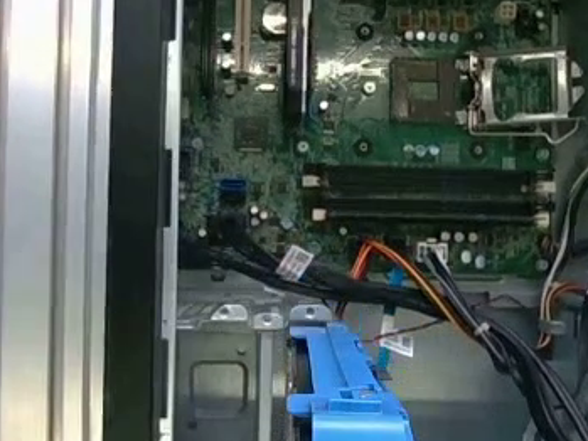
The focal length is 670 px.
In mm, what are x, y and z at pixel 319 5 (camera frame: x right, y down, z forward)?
(16, -138, 433)

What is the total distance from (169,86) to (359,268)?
16.3cm

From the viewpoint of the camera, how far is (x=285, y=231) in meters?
0.420

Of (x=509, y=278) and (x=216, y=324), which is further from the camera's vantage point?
(x=509, y=278)

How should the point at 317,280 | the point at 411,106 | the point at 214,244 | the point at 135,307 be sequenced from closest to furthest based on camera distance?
the point at 135,307 → the point at 317,280 → the point at 214,244 → the point at 411,106

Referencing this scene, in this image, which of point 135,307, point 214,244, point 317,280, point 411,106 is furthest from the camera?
point 411,106

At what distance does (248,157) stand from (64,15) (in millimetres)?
156

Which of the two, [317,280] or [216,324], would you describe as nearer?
[216,324]

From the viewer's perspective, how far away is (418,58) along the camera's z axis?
1.418 ft

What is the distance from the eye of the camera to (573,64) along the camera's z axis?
410mm

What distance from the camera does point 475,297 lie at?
0.438 metres

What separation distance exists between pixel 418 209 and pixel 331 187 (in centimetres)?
5.7

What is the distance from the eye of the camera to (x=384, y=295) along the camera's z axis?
36.8cm

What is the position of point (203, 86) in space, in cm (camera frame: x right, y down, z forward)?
(-5.7, -8.4, 42.3)

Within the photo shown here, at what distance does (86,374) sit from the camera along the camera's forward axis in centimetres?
43.1

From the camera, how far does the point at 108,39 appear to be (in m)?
0.443

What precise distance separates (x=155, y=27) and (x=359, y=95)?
19.0cm

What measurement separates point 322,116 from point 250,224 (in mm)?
83

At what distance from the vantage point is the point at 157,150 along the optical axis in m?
0.266

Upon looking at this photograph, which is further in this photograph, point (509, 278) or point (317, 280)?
point (509, 278)

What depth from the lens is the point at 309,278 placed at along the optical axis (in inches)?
14.15

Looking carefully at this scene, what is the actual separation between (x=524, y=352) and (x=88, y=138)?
299 millimetres

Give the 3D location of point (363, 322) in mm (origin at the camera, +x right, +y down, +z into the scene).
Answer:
(40, 59, 382)
